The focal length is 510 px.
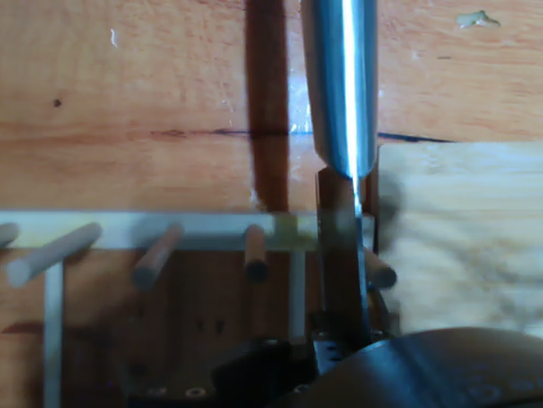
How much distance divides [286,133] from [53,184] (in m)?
0.133

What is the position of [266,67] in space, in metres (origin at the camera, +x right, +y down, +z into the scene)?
(-0.003, -0.076, 0.284)

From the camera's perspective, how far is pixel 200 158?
0.285 m

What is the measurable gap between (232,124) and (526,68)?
0.544ft

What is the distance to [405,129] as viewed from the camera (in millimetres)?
291

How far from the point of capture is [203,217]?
281 mm

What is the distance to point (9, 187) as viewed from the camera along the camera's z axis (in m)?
0.279

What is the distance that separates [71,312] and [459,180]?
22.5 cm

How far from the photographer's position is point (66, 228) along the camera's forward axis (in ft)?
0.880

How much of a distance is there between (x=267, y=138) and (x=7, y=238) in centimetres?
14.5

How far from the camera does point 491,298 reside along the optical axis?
0.922ft

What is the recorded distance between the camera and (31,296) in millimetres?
283

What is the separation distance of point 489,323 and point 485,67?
0.140m

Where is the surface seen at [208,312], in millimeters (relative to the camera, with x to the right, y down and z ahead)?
(-36, 62, 290)

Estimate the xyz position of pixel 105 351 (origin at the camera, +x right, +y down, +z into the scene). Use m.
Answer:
(-0.094, 0.084, 0.288)

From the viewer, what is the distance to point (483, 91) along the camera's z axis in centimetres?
29.2

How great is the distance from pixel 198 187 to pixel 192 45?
0.078 metres

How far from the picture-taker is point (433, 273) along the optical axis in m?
0.278

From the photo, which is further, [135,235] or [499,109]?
[499,109]
